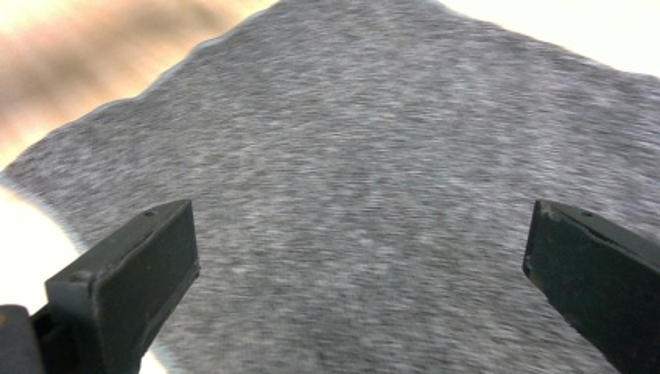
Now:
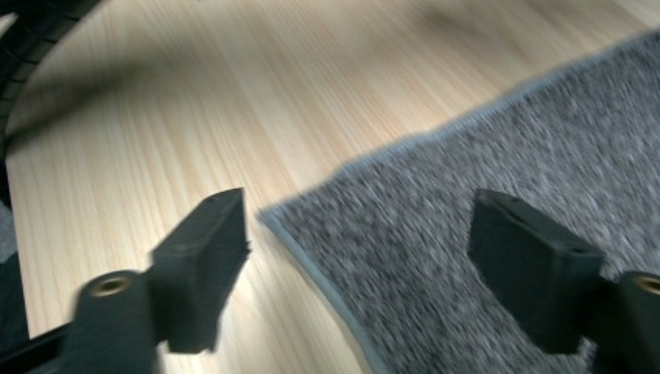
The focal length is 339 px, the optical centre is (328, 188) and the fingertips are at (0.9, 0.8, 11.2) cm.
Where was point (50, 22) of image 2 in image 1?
out of view
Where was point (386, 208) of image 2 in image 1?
[94, 155]
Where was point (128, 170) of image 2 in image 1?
out of view
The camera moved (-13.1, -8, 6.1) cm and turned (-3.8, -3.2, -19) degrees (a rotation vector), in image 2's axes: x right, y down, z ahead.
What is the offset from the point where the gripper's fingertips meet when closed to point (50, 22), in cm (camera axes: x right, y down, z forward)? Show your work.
Match in image 1: out of view, so can't triangulate
Depth ≈ 13.3 cm
Right of the camera = (x - centre x) * depth / focal length = (50 - 328) * 13.3 / 339 = -10.9 cm
Down from the camera = (y - centre y) * depth / focal length = (22 - 188) * 13.3 / 339 = -6.5 cm
Offset = (right, down, depth) - fingertips = (-10.9, -6.5, 13.3) - (0.9, 0.8, 11.2) = (-11.8, -7.3, 2.1) cm
Between the fingers? no
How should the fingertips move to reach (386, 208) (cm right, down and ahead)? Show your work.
Match in image 1: (94, 155)
Lens distortion: small
Without the rotation = (94, 155) rotated by (3.8, 3.2, 19) degrees = (144, 64)
Shift in x = 144 - 386 = -242 px
Pixels from centre = 144 - 328 = -184 px
Depth = (focal length * move right - pixels from centre * move ahead) / shift = (339 * (-13.1) - (-184) * 6.1) / (-242) = (-4440.9 - (-1122.4)) / (-242) = -3318.5 / (-242) = 13.7 cm
Right of the camera = (x - centre x) * depth / focal length = (386 - 328) * 13.7 / 339 = 2.3 cm
Down from the camera = (y - centre y) * depth / focal length = (208 - 188) * 13.7 / 339 = 0.8 cm
Offset = (right, down, depth) - fingertips = (2.3, 0.8, 13.7) - (0.9, 0.8, 11.2) = (1.4, 0.0, 2.5) cm
Between the fingers? no
